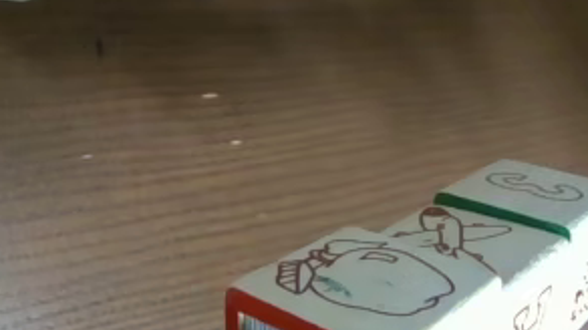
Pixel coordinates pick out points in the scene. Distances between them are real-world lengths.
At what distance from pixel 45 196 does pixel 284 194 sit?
3.24 inches

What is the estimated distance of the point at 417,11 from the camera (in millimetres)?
263

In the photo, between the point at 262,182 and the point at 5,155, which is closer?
the point at 5,155

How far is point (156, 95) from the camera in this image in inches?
7.72

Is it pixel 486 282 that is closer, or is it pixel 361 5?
pixel 486 282

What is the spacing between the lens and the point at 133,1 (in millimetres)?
191

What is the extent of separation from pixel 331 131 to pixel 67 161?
9.7 cm

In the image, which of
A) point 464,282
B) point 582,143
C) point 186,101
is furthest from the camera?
point 582,143

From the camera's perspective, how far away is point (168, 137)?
7.83 inches

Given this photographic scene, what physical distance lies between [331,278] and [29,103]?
11.1 centimetres

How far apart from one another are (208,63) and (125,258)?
0.066m

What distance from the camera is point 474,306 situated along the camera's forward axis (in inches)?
3.86

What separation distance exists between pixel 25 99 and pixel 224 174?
2.60 inches

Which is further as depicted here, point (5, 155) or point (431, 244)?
point (5, 155)

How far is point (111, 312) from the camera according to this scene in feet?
0.621

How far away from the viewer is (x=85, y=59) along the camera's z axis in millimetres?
183

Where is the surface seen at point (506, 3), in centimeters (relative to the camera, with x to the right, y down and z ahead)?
(9.3, -7.1, 29.8)

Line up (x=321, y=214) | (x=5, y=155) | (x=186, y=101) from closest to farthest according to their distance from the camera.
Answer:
(x=5, y=155) → (x=186, y=101) → (x=321, y=214)

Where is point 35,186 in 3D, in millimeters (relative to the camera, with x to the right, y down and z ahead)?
(-71, 6, 175)

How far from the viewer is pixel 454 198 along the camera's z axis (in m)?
0.139

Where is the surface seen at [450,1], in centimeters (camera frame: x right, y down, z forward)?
(6.3, -6.7, 27.5)

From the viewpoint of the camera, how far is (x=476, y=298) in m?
0.099
